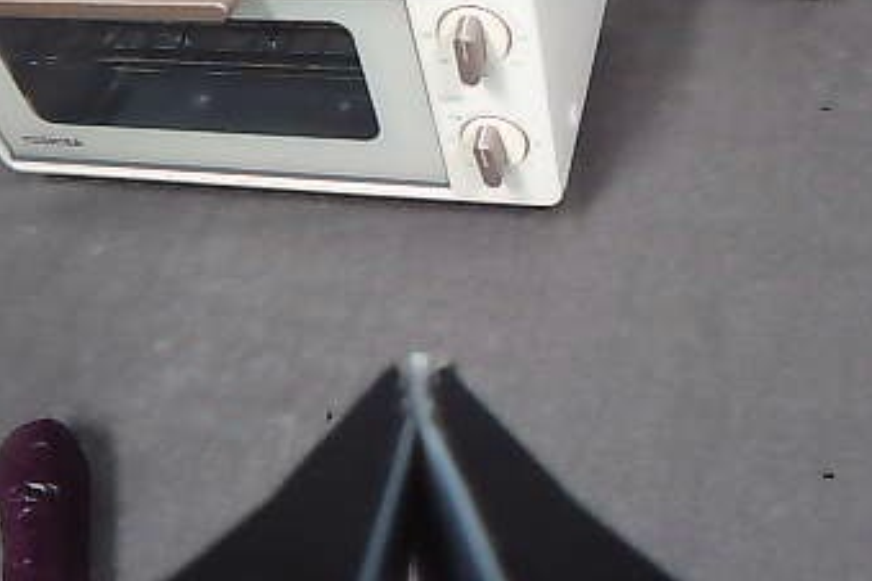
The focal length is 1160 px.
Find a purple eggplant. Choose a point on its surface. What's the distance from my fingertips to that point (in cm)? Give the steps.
Where the fingertips would meet: at (425, 392), depth: about 13.4 cm
Purple eggplant: at (42, 479), depth: about 57.3 cm
Ahead = object depth - fingertip depth = 57.3 - 13.4 = 43.9 cm
Right of the fingertips: about -18.9 cm
Down from the fingertips: about 12.7 cm
Total distance = sqrt(ahead^2 + right^2 + down^2) = sqrt(43.9^2 + (-18.9)^2 + 12.7^2) = 49.5 cm
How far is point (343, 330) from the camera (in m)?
0.652
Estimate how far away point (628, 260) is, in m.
0.652
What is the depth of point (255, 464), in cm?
60.2
